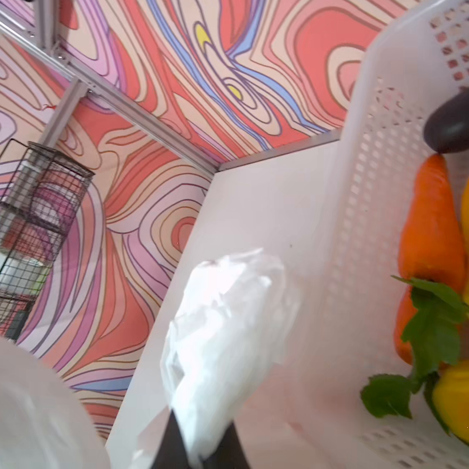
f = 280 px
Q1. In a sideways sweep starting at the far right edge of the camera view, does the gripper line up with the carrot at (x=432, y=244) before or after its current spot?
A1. before

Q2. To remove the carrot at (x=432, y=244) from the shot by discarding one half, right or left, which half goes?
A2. right

